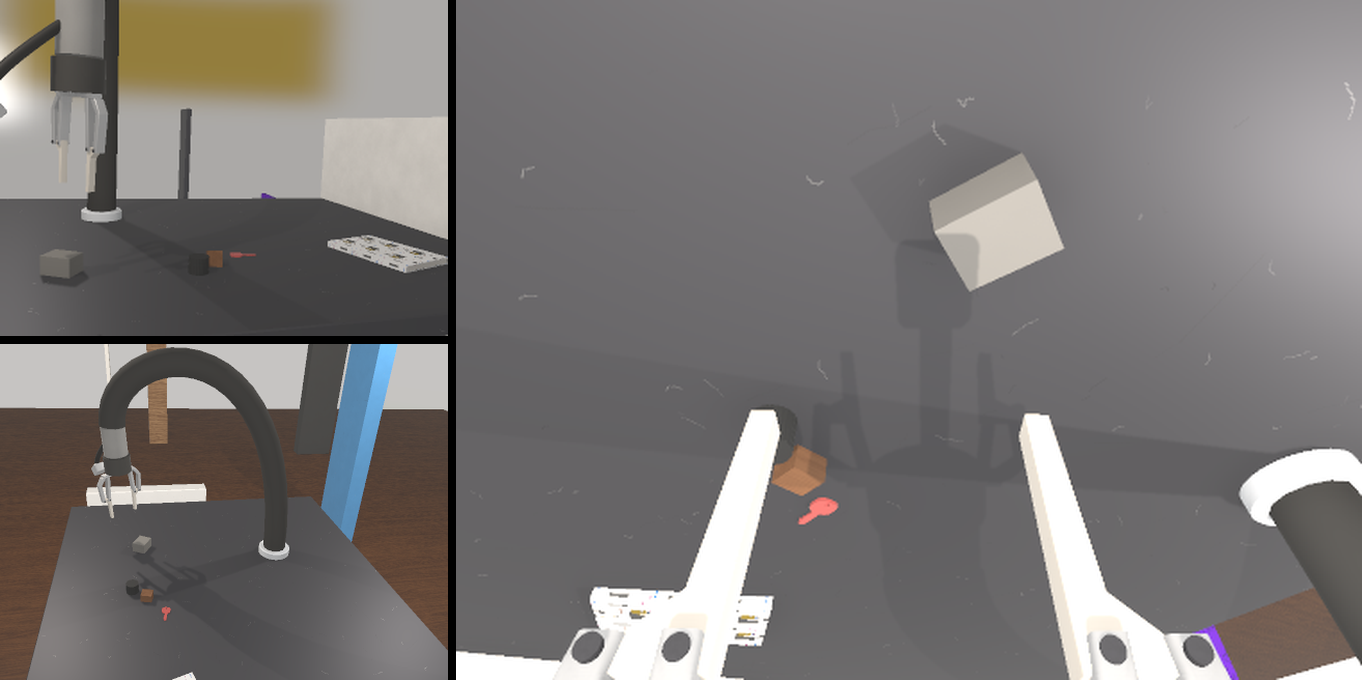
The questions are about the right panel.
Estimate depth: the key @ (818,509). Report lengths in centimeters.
~40.6 cm
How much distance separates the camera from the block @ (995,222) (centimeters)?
~20.9 cm
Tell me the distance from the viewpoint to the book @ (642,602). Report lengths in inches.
~19.4 in
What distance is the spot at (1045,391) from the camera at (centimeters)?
~32.5 cm
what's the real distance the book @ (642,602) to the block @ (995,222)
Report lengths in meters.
~0.517 m
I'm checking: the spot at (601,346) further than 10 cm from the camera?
yes
